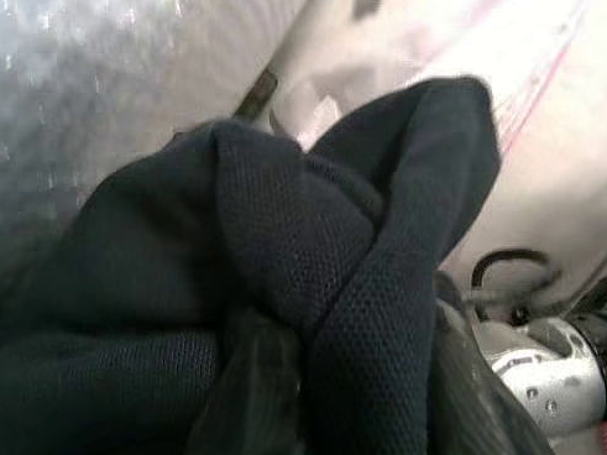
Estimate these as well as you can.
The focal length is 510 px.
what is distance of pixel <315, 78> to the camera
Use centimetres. 46.5 centimetres or so.
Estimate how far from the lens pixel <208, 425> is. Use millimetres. About 64 millimetres from the camera.
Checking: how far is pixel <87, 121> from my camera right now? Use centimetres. Close to 13.0 centimetres.
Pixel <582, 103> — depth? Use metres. 0.431 metres or so.
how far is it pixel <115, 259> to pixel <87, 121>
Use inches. It's about 2.0 inches.
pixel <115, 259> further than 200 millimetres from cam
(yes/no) No.
